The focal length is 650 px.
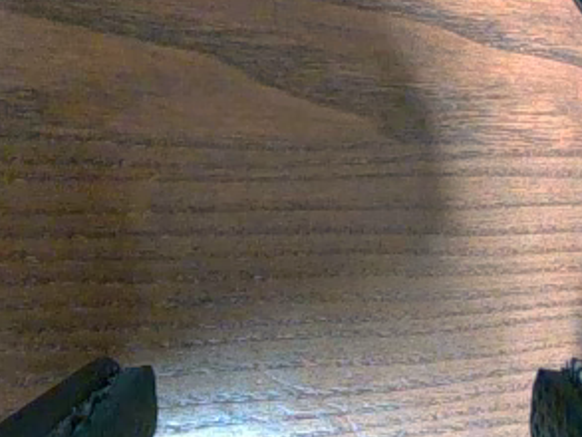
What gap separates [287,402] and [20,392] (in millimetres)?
43

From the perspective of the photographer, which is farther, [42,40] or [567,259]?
[567,259]

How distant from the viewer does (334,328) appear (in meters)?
0.12

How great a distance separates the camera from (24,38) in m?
0.10

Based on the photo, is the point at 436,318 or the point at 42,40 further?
the point at 436,318

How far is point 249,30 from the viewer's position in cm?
10.9

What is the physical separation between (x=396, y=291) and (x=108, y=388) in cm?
5.4

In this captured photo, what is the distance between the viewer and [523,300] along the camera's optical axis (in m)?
0.13

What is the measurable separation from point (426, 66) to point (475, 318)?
51 mm

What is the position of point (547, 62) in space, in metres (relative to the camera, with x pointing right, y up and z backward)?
(0.053, 0.032, -0.128)

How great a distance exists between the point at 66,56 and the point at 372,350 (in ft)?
0.24

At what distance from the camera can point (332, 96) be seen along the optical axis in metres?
0.12

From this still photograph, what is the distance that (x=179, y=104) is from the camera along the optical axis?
0.11 metres

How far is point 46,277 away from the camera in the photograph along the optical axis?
10.4 centimetres

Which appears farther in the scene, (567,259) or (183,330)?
(567,259)

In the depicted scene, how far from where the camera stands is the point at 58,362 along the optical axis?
0.10m

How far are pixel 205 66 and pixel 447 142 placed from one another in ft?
0.16

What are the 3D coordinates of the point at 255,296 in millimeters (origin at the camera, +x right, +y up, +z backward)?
(-6, -13, -114)

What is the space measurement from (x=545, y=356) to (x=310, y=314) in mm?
54

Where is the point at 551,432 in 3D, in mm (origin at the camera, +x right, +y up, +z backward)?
(41, -34, -101)

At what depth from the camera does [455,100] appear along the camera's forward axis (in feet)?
0.40
